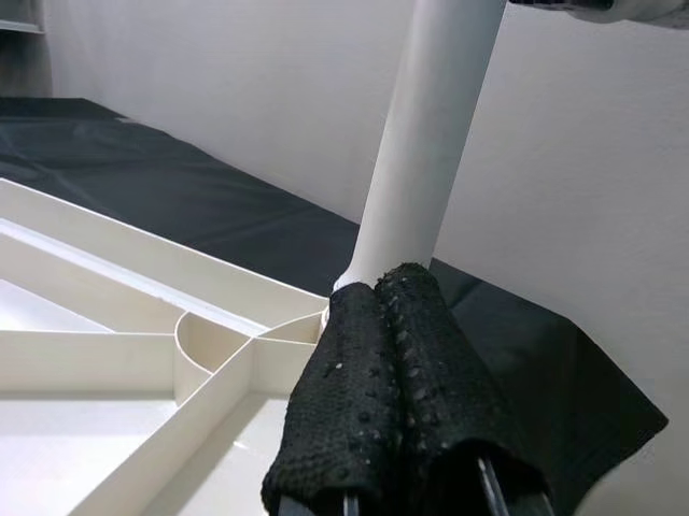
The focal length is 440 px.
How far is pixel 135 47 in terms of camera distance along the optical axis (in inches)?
33.81

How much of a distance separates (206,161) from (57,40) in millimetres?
519

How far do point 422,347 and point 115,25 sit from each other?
1047 mm

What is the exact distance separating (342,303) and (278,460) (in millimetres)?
32

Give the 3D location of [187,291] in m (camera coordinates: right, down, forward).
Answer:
(-0.092, 0.020, 0.256)

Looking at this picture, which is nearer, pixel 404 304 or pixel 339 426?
pixel 339 426

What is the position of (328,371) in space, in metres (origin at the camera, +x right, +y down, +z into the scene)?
(-0.003, 0.016, 0.063)

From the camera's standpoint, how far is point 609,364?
513mm

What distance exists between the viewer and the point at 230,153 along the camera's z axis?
0.822 meters

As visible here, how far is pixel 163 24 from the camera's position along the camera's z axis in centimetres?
80.9

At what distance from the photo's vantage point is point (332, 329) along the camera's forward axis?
0.075m

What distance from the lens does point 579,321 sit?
559 millimetres

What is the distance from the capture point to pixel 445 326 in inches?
2.81

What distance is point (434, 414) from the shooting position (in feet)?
0.185

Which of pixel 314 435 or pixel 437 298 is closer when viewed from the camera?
pixel 314 435

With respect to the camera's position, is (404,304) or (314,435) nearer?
(314,435)

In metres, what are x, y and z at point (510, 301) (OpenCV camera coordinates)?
(0.209, 0.058, 0.564)

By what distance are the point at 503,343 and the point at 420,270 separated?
1.382 feet

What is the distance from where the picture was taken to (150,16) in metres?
0.817

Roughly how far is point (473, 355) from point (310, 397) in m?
0.026

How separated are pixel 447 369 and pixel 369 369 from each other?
1.1 centimetres
